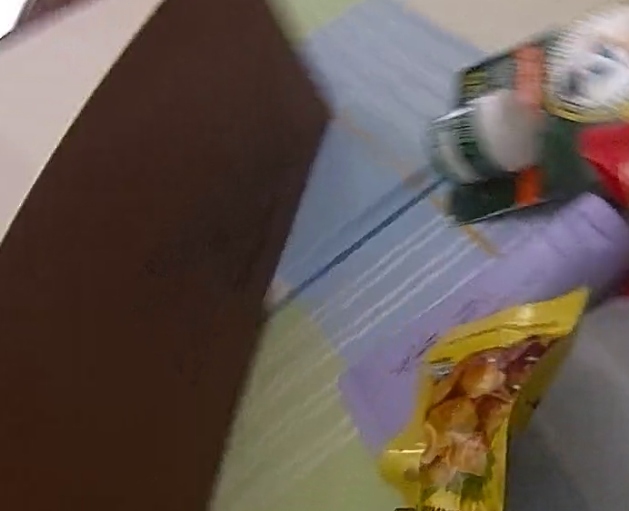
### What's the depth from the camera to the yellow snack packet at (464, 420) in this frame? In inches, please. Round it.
5 in, roughly.

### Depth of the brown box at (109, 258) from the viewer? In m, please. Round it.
About 0.21 m from the camera.

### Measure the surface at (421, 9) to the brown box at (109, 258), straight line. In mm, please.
About 269 mm.

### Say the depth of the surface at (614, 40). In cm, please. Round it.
That's 25 cm.

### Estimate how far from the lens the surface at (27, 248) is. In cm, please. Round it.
Roughly 18 cm from the viewpoint.

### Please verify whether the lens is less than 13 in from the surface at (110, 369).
yes

